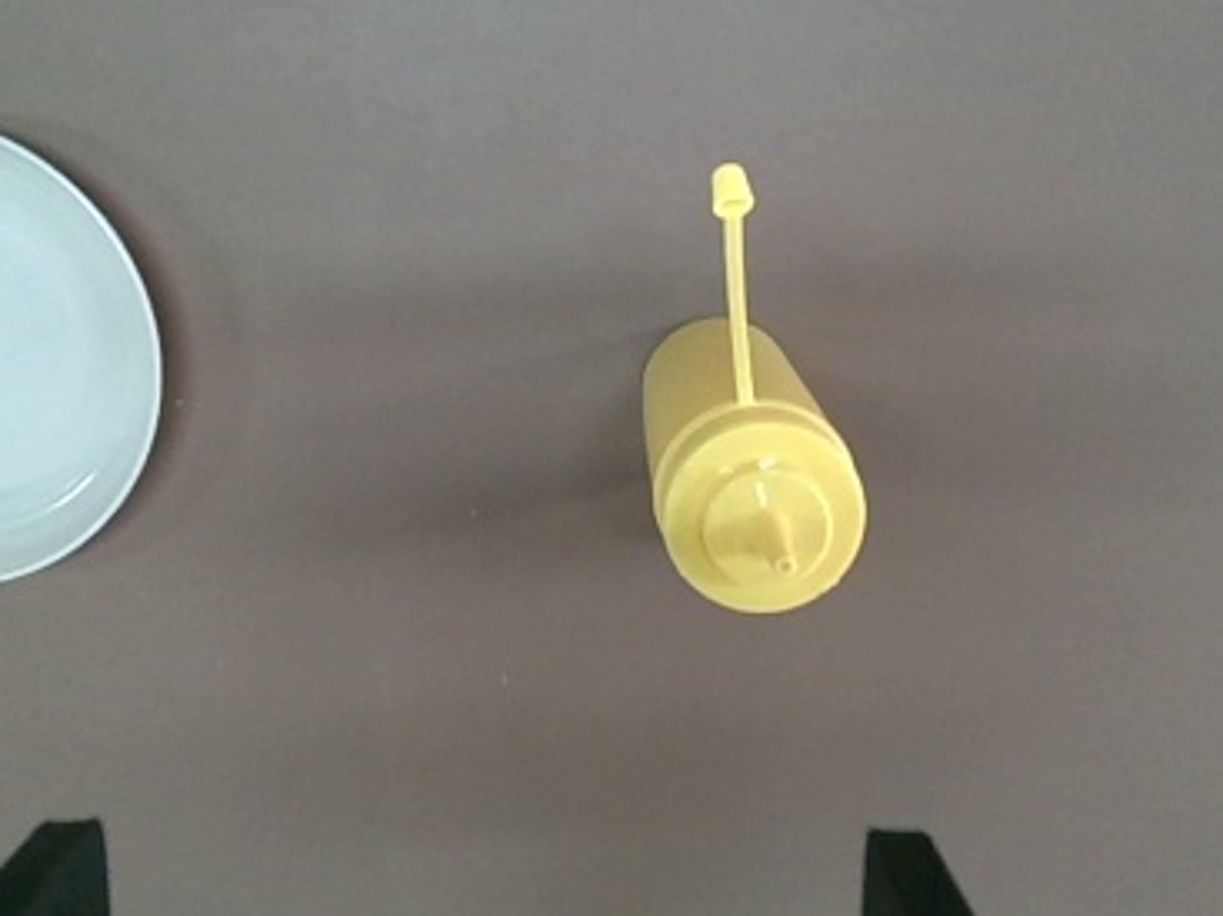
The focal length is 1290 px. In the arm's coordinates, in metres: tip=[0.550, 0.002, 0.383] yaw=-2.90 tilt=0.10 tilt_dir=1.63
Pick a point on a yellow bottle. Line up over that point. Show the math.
Yellow bottle: pixel (761, 511)
Spot straight below the gripper: (562, 340)
Error right in the picture ≈ 0.061 m
Error up in the picture ≈ -0.022 m
Picture right, in the arm's axes = (cos(yaw), sin(yaw)) = (cos(-2.90), sin(-2.90)) = (-0.971, -0.239)
Picture up, in the arm's axes = (-sin(yaw), cos(yaw)) = (0.239, -0.971)
Move = error right · picture right + error up · picture up = 0.061 · (-0.971, -0.239) + (-0.022) · (0.239, -0.971) = (-0.064, 0.007) m
New position = tip + move = (0.550, 0.002) + (-0.064, 0.007) = (0.486, 0.009) m
Distance to move = √((-0.064)² + 0.007²) = 0.064 m
Lined up before moving (within 0.02 m)? 0.064 ≥ 0.02, so no
